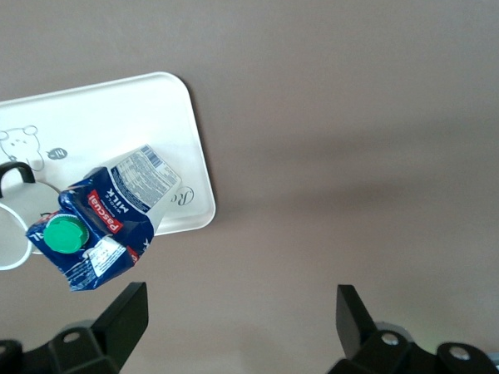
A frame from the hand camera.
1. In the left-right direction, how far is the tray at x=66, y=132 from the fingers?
0.259 m left
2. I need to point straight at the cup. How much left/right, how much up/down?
0.291 m left; 0.001 m up
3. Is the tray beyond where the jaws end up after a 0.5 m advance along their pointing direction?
nope
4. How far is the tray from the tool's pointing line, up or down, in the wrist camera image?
0.087 m up
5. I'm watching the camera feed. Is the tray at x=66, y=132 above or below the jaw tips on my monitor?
above
